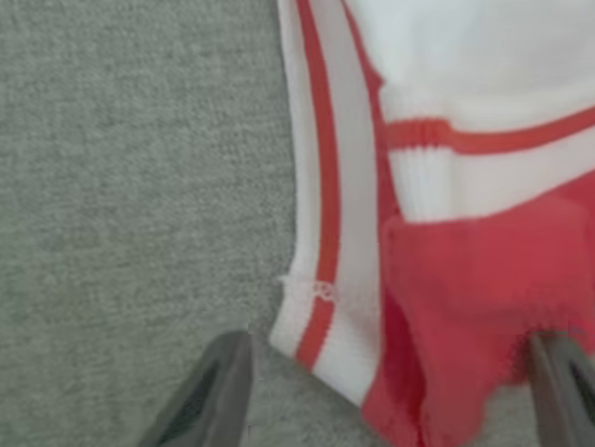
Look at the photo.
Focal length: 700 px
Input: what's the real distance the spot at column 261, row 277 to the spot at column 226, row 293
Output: 0.006 m
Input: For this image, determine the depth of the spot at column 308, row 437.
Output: 0.111 m
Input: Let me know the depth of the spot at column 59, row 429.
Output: 0.109 m
